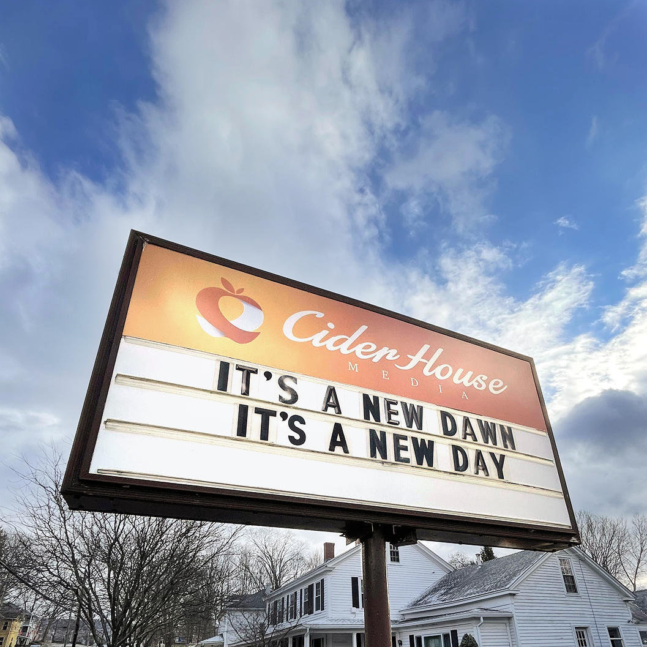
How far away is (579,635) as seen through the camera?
65.9 ft

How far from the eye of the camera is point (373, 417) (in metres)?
5.49

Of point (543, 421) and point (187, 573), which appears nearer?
point (543, 421)

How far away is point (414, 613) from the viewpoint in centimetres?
2329

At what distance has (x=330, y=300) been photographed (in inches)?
247

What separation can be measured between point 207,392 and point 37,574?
9.85m

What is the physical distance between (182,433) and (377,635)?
2.79 m

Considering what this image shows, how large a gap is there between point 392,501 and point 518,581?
17.8m

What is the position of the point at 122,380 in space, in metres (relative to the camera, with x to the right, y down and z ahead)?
(-1.80, 0.51, 4.41)

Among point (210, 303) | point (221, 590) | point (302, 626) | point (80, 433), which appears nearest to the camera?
point (80, 433)

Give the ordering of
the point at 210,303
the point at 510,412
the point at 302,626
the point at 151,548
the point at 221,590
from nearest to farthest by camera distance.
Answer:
1. the point at 210,303
2. the point at 510,412
3. the point at 151,548
4. the point at 221,590
5. the point at 302,626

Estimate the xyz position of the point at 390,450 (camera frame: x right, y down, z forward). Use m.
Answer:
(0.72, 1.38, 5.32)

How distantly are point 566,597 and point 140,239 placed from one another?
22793 millimetres

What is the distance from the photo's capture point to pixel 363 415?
214 inches

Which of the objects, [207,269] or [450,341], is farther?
[450,341]

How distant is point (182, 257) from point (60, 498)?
858 cm

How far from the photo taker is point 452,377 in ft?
21.3

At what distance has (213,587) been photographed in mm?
15481

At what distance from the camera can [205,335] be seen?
504 cm

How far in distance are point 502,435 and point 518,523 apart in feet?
3.67

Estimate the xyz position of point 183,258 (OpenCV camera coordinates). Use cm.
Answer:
(-157, -74, 556)

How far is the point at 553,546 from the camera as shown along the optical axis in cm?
609

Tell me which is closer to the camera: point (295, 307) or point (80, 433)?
point (80, 433)
